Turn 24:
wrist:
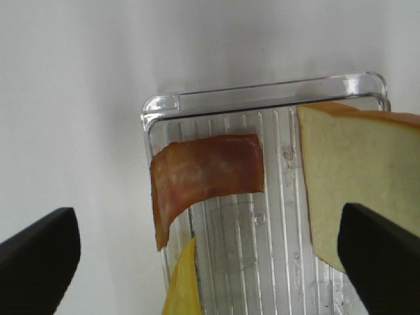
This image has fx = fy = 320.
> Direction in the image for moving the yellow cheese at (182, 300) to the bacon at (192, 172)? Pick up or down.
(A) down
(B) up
B
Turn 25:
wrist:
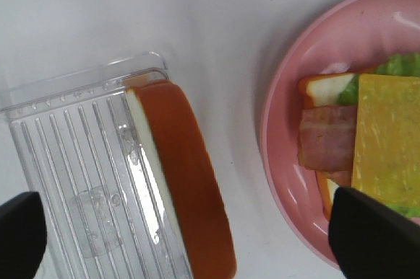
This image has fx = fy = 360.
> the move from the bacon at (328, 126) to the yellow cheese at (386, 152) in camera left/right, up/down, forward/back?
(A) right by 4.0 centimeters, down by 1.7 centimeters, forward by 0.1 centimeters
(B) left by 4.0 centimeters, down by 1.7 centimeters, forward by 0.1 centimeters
A
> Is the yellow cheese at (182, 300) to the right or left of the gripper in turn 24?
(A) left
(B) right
A
